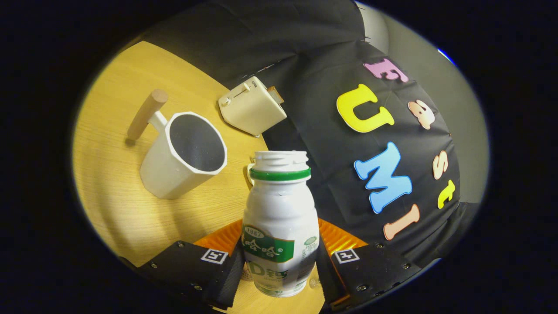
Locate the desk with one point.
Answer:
[113,192]

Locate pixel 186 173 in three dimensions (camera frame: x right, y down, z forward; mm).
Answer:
(-93, 12, 115)

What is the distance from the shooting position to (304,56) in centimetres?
82.7

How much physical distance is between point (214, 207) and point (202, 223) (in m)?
0.049

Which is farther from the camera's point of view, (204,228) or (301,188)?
(204,228)

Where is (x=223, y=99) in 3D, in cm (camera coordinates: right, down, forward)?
(-21.1, -25.9, 43.5)

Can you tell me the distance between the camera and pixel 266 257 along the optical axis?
0.079 metres

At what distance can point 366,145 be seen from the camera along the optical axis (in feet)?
2.174

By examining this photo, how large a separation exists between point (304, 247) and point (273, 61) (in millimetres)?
1251

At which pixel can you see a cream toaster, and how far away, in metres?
(253, 107), 0.429 metres

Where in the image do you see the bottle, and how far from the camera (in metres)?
[280,226], 0.080 metres

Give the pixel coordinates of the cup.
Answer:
[185,155]

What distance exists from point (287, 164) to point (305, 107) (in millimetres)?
799

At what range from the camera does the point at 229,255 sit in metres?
0.070

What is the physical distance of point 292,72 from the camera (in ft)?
2.739

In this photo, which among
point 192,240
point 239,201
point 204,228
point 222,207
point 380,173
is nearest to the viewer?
point 192,240

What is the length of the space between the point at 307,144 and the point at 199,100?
0.569 metres

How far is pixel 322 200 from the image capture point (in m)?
0.700

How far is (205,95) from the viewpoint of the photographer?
42.9 centimetres

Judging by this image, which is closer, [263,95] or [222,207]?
[222,207]

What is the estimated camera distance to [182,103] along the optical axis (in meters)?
0.288
